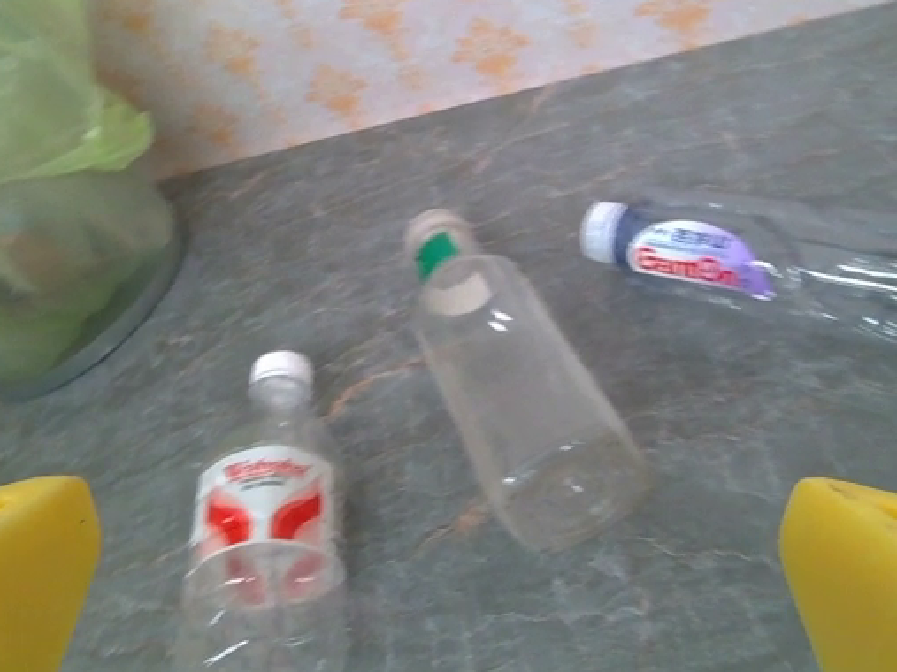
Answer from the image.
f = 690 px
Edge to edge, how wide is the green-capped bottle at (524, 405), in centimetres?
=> 5.8
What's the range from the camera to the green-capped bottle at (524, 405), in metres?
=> 0.272
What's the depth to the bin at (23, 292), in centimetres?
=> 47.2
